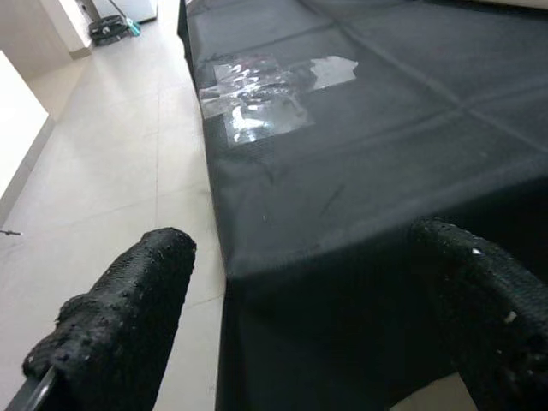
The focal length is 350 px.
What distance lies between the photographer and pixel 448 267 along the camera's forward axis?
3.06 inches

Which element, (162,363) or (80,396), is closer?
(80,396)

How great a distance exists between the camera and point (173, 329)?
0.283 feet

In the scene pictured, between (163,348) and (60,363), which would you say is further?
(163,348)

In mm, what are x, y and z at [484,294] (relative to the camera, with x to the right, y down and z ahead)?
(43, 18, 71)

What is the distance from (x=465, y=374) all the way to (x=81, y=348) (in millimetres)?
72

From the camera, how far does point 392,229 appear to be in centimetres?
16.0

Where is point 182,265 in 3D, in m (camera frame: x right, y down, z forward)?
(-0.025, 0.016, 0.092)

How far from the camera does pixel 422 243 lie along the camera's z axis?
8.8 centimetres

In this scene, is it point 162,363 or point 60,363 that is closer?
point 60,363

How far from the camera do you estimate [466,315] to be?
0.07 meters

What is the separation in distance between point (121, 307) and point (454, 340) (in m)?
0.07

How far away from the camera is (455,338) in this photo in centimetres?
7.2

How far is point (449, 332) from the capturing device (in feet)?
0.24

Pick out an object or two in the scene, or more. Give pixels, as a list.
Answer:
- clear plastic scrap (265, 86)

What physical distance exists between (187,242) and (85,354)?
46 mm

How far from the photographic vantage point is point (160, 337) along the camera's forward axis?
2.98 inches
